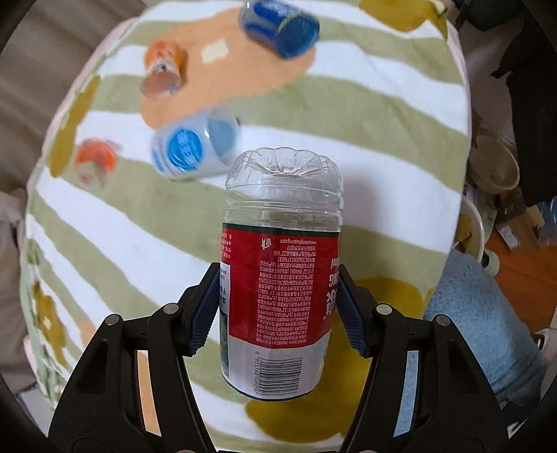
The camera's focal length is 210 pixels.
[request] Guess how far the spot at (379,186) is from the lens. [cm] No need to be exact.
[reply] 16 centimeters, roughly.
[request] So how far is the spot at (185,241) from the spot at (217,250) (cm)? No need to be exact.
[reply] Best guess: 4 centimeters.
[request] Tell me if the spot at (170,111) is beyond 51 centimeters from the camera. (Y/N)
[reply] N
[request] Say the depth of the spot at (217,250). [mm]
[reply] I'd estimate 187 millimeters.
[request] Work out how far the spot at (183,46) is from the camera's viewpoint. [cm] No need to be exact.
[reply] 24 centimeters.
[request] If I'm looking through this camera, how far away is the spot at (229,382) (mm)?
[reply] It's roughly 82 millimeters from the lens.
